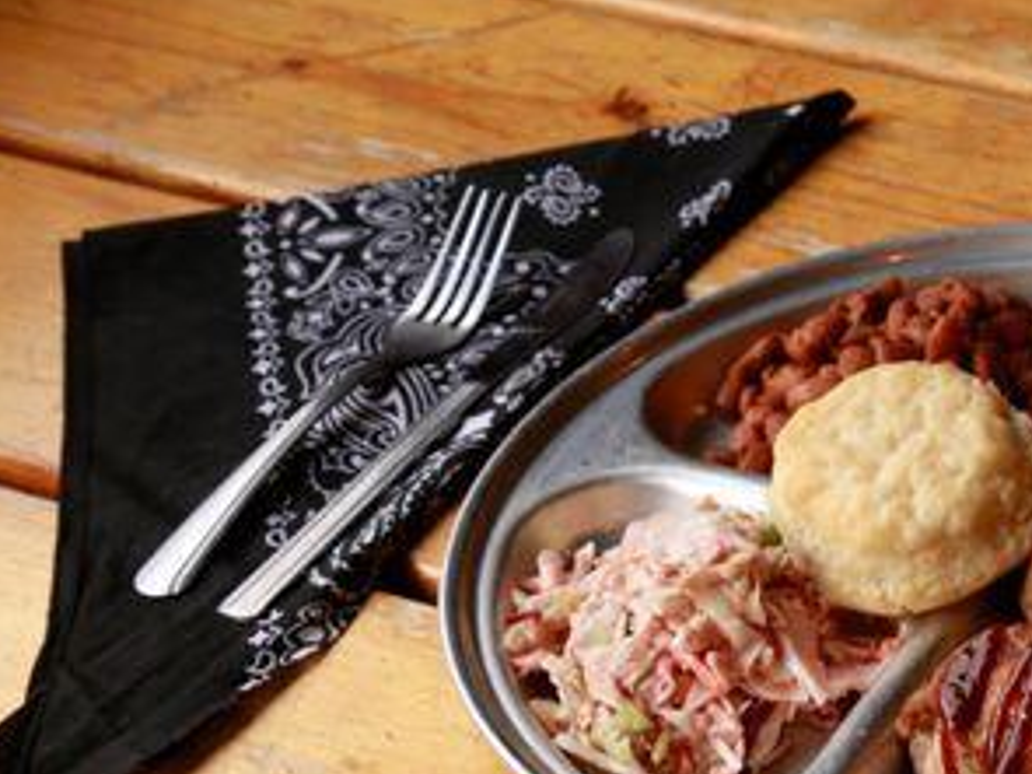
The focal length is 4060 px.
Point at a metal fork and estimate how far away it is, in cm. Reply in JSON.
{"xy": [397, 348], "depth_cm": 119.4}
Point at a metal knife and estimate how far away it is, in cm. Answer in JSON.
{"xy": [435, 425], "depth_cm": 115.9}
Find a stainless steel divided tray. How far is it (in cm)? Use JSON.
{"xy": [862, 761], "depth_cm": 100.8}
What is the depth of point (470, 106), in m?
1.32
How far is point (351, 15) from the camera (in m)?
1.37
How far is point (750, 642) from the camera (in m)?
1.03
